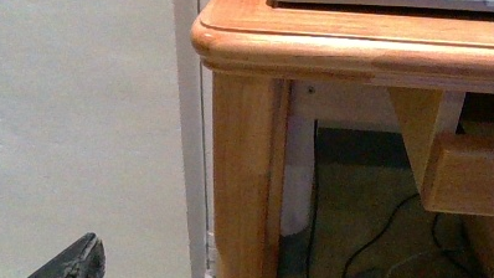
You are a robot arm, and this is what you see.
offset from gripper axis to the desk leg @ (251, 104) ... Left 1.1cm / down 5.7cm
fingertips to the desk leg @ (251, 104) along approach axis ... 19.9cm
